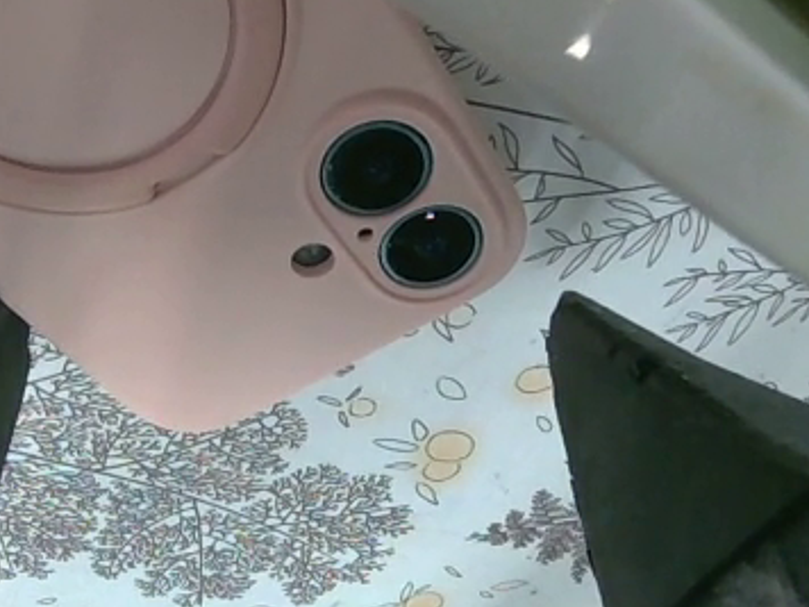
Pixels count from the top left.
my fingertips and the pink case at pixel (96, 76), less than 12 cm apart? Yes.
